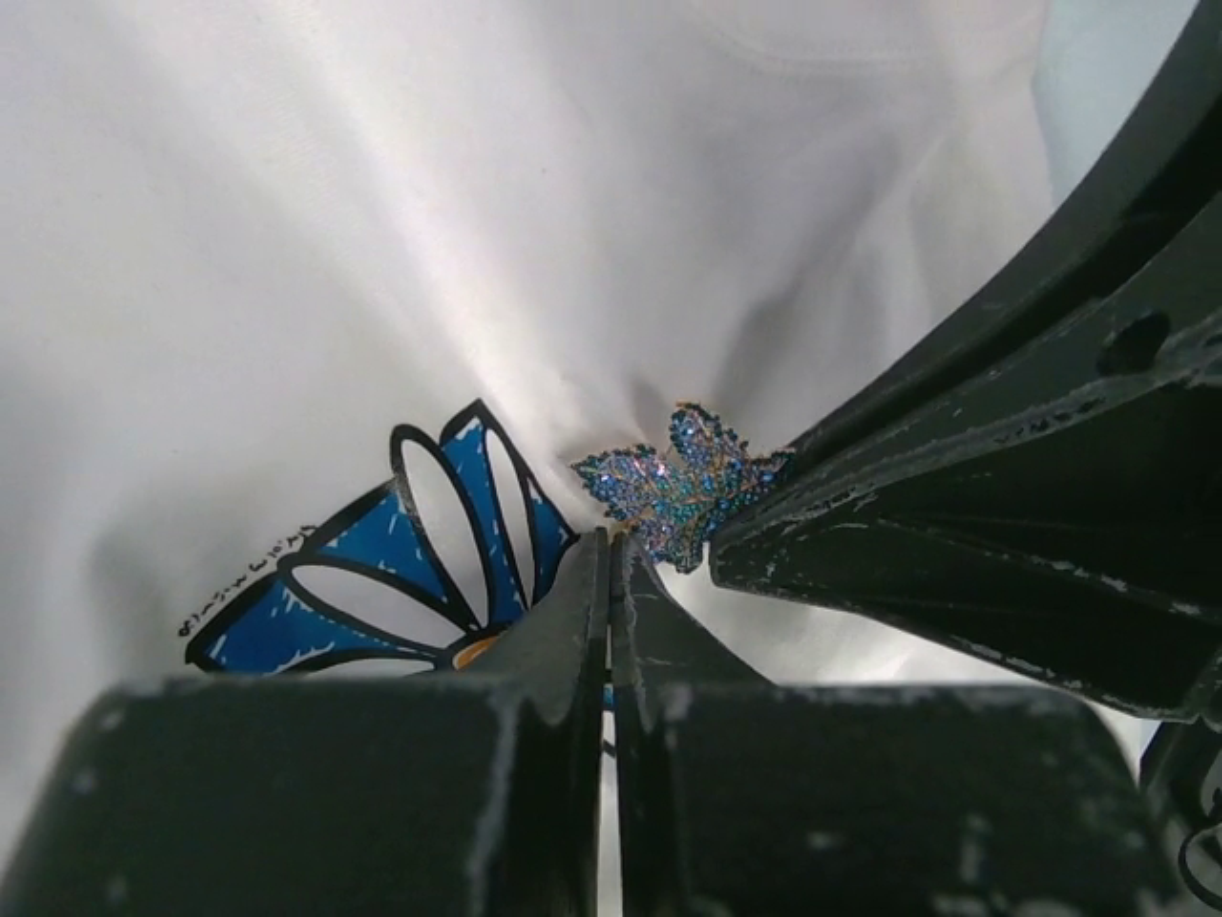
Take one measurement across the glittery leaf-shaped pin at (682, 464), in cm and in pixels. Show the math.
Real size ~ 2.6 cm
Edge pixels: (627, 524), (721, 423)
Apparent size = sqrt((721 - 627)**2 + (524 - 423)**2) = 138 px
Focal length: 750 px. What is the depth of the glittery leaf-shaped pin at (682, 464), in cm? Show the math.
Depth = focal length * real size / apparent size = 750 * 2.6 / 138 = 14.1 cm
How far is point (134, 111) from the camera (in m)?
0.103
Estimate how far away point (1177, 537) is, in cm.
10.4
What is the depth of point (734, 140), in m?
0.152
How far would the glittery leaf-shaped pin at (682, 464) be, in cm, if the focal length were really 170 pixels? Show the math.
Depth = focal length * real size / apparent size = 170 * 2.6 / 138 = 3.2 cm
